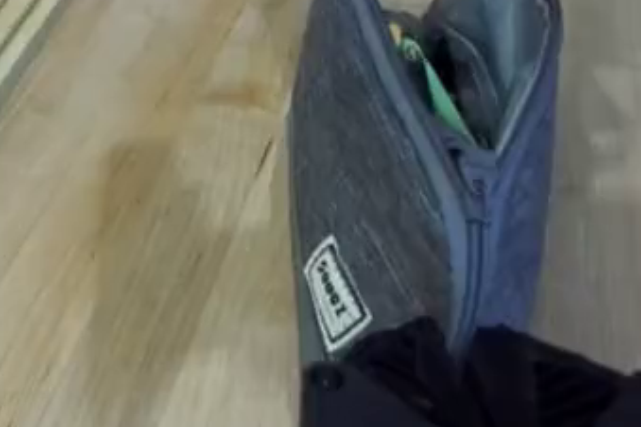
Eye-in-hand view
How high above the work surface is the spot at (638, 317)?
about 0.0cm
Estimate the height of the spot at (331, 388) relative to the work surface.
about 14.2cm
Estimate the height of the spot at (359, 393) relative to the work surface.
about 14.3cm
